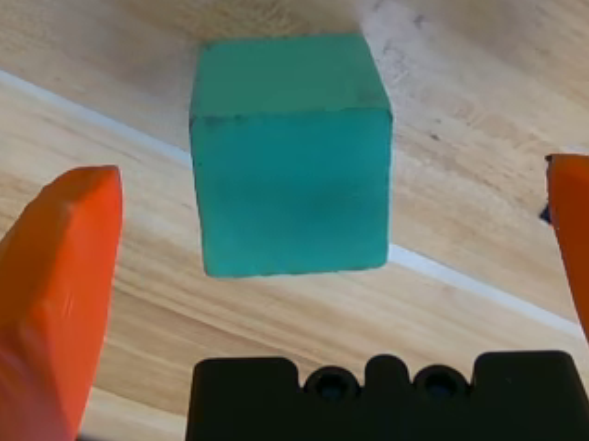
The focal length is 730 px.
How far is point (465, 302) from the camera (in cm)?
22.1
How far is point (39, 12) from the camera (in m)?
0.171
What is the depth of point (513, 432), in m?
0.073
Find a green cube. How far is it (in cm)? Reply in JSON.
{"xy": [289, 154], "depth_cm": 14.6}
